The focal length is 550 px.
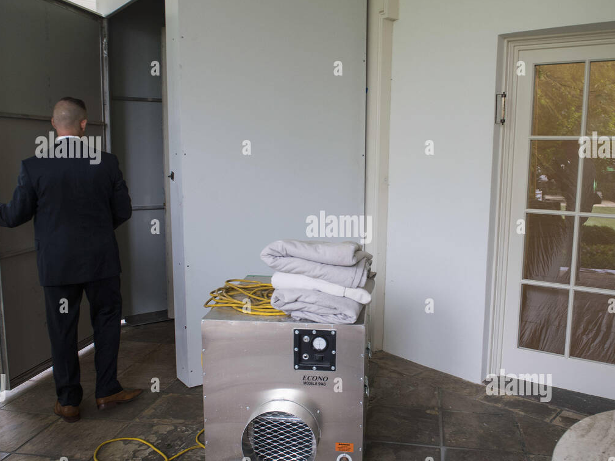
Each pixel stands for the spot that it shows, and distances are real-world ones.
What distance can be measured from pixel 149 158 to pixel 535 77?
3.11 metres

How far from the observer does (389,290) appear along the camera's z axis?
3.98m

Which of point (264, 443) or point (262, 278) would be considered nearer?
point (264, 443)

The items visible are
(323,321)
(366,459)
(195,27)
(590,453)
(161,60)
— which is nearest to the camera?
(590,453)

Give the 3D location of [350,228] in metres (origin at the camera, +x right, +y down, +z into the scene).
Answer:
(0.31, -0.01, 3.87)

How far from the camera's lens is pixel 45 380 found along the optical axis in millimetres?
3572

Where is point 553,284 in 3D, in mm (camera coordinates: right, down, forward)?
(1514, 333, 3301)

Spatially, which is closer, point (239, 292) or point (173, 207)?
point (239, 292)

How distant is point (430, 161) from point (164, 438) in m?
2.34

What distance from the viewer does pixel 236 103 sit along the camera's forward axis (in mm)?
3415

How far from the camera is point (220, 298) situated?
2.46 m

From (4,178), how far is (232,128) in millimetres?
1327

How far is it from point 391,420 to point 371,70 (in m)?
2.35

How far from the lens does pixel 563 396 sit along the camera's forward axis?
3.22 metres

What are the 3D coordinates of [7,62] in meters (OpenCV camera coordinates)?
(-1.71, -0.96, 3.31)

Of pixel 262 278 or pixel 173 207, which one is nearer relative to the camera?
pixel 262 278

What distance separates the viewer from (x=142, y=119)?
4.77 metres

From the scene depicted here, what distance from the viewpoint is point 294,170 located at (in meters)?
3.61

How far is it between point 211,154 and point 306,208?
2.34 feet

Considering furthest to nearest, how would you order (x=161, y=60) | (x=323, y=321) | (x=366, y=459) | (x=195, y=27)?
(x=161, y=60) > (x=195, y=27) > (x=366, y=459) > (x=323, y=321)

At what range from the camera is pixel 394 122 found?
388 cm

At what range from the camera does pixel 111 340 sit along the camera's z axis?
3099 mm

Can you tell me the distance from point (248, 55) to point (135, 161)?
69.9 inches
